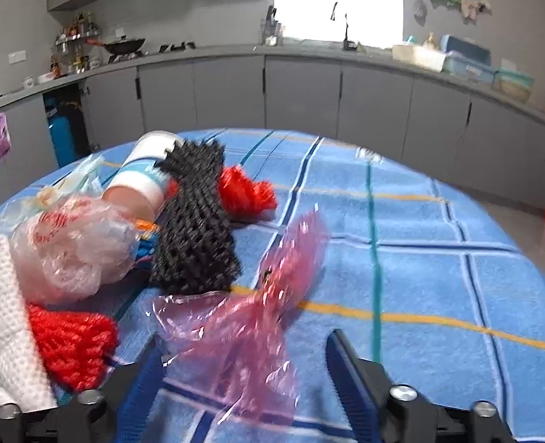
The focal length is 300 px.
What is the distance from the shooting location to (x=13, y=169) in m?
1.175

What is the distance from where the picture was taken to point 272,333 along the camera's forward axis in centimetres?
14.5

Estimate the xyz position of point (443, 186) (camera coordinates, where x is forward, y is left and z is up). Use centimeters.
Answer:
(33.1, -21.4, 5.0)

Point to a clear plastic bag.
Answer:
[73,248]

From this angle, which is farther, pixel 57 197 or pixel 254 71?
pixel 254 71

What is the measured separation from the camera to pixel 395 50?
1636 millimetres

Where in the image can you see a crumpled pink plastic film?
[248,325]

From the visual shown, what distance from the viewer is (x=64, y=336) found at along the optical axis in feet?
0.384

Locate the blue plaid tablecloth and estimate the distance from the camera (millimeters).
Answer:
[441, 282], 191 millimeters

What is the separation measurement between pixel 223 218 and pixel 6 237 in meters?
0.135

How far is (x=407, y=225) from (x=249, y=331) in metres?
0.183

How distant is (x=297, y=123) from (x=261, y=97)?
26.3cm

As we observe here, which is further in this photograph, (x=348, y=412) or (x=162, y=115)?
(x=162, y=115)

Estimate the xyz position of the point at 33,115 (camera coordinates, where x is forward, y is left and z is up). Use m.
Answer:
(1.262, 1.353, 0.685)

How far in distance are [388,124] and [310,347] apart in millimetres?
1795

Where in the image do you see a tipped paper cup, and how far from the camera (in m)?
(145, 171), 0.238 m

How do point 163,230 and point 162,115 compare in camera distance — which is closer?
point 163,230

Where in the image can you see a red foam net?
[73,346]

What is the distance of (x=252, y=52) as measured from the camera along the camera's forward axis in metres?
1.543

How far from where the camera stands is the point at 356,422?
7.4 cm

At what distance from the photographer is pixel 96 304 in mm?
171

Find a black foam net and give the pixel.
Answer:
(199, 233)

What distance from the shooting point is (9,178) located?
45.46 inches
